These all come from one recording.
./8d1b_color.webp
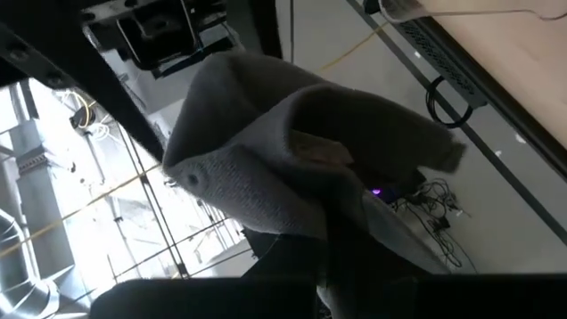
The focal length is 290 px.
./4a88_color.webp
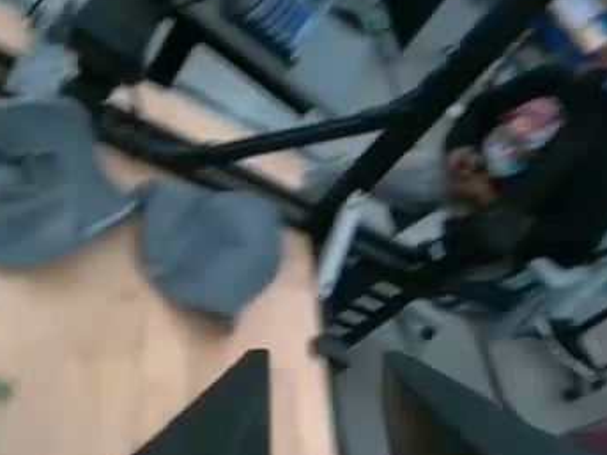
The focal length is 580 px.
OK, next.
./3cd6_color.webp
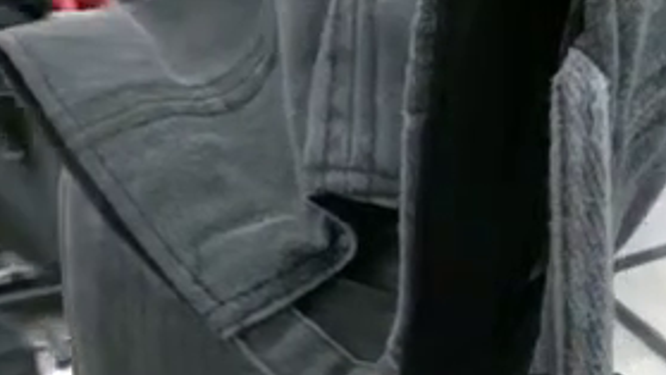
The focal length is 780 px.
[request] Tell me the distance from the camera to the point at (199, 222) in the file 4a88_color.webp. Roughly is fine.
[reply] 2 feet
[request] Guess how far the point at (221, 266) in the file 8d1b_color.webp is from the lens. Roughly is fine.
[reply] 11 feet
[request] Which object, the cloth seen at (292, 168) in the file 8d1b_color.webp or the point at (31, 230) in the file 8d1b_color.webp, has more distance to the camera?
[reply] the point at (31, 230) in the file 8d1b_color.webp
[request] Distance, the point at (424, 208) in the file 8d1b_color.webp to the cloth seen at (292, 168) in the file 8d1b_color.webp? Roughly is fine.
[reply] 9 feet
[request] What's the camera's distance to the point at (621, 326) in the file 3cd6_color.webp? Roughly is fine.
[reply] 7 feet
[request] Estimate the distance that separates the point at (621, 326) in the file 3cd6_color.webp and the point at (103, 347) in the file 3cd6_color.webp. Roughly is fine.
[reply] 7 feet
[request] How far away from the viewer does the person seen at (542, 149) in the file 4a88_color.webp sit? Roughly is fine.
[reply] 3 feet
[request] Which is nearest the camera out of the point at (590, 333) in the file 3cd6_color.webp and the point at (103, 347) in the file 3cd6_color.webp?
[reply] the point at (590, 333) in the file 3cd6_color.webp
